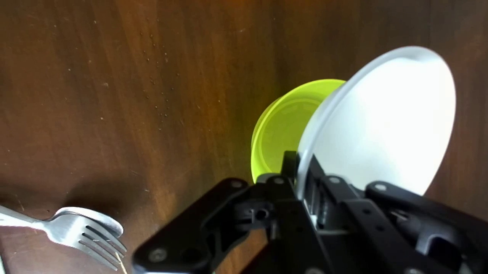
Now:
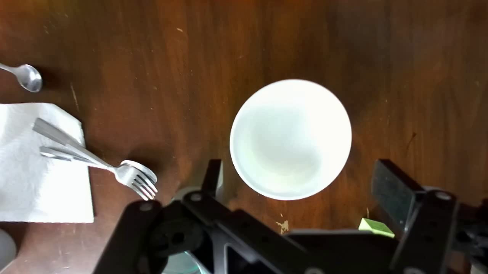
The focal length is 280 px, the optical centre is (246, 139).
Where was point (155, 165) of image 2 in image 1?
[115, 206]
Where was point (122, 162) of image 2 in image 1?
[57, 211]
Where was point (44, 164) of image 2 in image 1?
out of view
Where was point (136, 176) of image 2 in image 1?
[86, 229]
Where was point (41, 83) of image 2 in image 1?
out of view
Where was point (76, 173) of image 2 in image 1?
out of view
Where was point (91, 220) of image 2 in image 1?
out of view
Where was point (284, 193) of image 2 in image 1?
hidden
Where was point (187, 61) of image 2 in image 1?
[157, 39]
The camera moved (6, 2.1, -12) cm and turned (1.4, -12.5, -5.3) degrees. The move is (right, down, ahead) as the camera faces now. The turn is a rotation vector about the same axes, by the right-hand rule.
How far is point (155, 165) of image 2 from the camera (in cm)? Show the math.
In image 1: (115, 206)
Lens distortion: small
With the camera's turn undone = (115, 206) rotated by (-1.4, 12.5, 5.3) degrees = (178, 199)
Disparity in y = 199 - 165 = 34 px
Pixels from centre = 199 - 139 = 60 px
Depth = (focal length * move down - pixels from centre * move ahead) / disparity = (280 * 2.1 - 60 * (-12)) / 34 = (588 - (-720)) / 34 = 1308 / 34 = 38.5 cm
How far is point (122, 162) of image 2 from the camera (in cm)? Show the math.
In image 1: (57, 211)
Lens distortion: small
With the camera's turn undone = (57, 211) rotated by (-1.4, 12.5, 5.3) degrees = (130, 197)
Disparity in y = 197 - 162 = 35 px
Pixels from centre = 197 - 139 = 58 px
Depth = (focal length * move down - pixels from centre * move ahead) / disparity = (280 * 2.1 - 58 * (-12)) / 35 = (588 - (-696)) / 35 = 1284 / 35 = 36.7 cm
